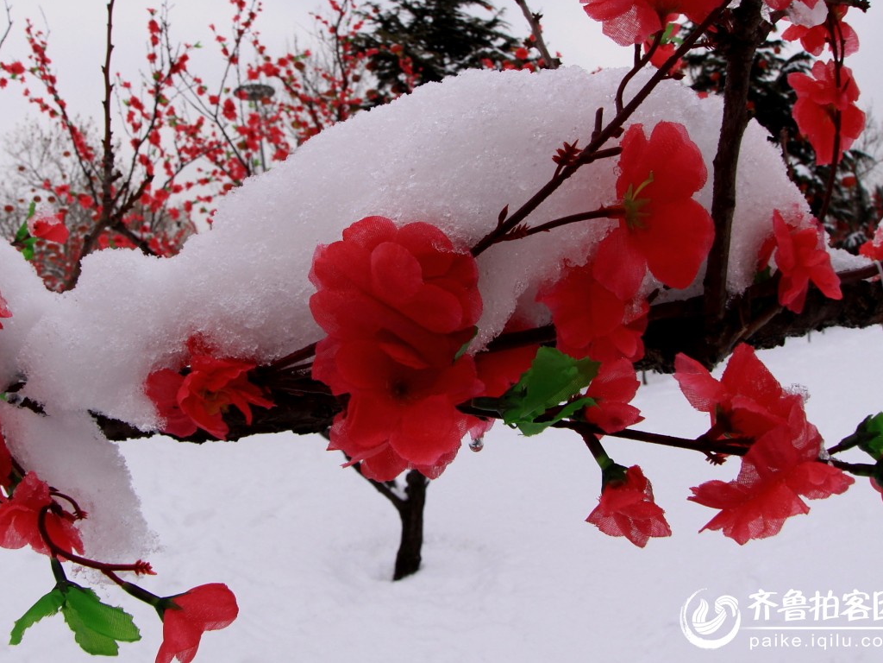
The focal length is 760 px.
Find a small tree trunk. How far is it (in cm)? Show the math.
Location: (410, 526)
Endpoints: (403, 577), (416, 471)
Apparent size = sqrt((416 - 403)**2 + (577 - 471)**2) = 107 px
Real size ~ 35.0 cm
Depth = focal length * real size / apparent size = 760 * 35.0 / 107 = 248.6 cm
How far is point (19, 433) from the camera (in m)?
0.626
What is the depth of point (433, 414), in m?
0.451
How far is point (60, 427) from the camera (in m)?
0.654
